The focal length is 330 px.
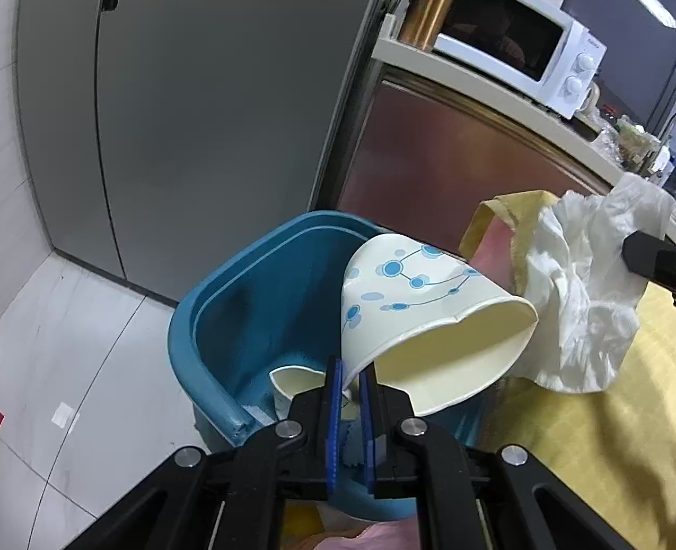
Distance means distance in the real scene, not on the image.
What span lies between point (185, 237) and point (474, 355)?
0.692m

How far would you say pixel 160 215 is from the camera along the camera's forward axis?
25.81 inches

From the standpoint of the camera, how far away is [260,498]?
5.4 cm

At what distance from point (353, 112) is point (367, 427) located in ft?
1.899

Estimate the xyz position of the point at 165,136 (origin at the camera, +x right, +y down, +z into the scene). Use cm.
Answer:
(-33.0, -26.3, 52.0)

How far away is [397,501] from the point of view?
128 millimetres

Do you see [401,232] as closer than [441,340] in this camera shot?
No

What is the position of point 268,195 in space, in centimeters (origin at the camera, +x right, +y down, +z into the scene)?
(-12.8, -14.5, 58.0)

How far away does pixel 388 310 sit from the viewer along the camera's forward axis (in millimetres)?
132

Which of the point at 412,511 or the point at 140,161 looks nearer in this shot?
the point at 412,511

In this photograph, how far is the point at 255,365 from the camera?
335 mm

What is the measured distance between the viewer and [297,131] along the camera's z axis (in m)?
0.488

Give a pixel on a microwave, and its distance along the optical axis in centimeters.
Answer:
(509, 39), 51.4 centimeters

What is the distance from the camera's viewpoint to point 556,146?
18.98 inches

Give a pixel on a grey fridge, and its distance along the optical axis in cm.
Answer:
(217,87), 44.8 cm

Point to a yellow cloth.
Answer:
(609,443)

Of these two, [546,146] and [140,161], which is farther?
[140,161]

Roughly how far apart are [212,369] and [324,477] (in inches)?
7.76

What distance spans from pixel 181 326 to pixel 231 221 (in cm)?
50.9

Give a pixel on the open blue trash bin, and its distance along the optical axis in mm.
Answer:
[217, 320], 214 mm

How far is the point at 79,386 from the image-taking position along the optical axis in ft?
2.096
